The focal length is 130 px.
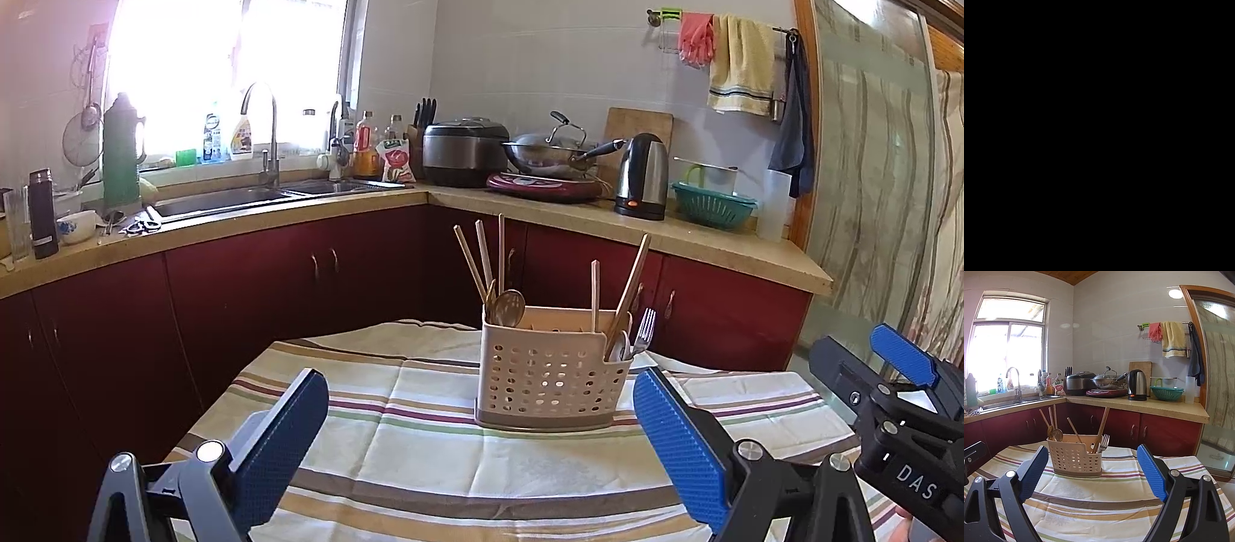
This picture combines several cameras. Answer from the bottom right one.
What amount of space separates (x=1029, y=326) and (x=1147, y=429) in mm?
1901

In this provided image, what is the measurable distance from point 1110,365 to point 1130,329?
1.657 feet

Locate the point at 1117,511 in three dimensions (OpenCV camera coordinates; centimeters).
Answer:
(5.3, 28.2, 25.6)

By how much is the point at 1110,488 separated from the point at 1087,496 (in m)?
0.080

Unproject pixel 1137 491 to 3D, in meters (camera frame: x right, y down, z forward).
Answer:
(0.126, 0.266, 0.329)

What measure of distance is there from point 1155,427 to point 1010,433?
0.990m

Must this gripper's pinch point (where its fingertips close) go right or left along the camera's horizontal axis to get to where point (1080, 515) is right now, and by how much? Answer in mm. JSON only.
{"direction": "left", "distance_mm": 38}

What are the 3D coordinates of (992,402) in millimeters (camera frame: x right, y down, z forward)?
(-1162, -67, 1029)

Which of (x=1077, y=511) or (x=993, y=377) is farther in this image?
(x=993, y=377)

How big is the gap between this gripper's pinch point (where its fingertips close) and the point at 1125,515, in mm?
280

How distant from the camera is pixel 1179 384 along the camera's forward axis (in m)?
1.022

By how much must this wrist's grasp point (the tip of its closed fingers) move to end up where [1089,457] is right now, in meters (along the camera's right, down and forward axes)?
(-0.023, 0.122, 0.265)

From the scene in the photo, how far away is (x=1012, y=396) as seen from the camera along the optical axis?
4.008 ft

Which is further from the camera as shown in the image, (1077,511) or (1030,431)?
(1030,431)

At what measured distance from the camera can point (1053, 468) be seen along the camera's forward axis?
416 millimetres

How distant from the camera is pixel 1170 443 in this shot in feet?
2.129

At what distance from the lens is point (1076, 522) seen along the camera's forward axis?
219mm

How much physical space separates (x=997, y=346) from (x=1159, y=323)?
1.805 m

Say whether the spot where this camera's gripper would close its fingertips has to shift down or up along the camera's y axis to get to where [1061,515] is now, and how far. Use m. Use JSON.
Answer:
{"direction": "down", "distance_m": 0.245}

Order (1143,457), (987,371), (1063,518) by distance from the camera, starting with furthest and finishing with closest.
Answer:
(987,371)
(1063,518)
(1143,457)

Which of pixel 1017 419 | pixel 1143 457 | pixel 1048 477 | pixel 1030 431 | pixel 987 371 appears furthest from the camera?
pixel 987 371

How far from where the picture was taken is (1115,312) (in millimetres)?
1278

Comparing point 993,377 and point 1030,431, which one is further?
point 993,377

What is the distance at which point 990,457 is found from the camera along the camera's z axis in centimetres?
62.8

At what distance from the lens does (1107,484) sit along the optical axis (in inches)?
14.66

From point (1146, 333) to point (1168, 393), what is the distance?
717 mm

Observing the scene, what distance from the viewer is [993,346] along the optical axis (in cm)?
102.3
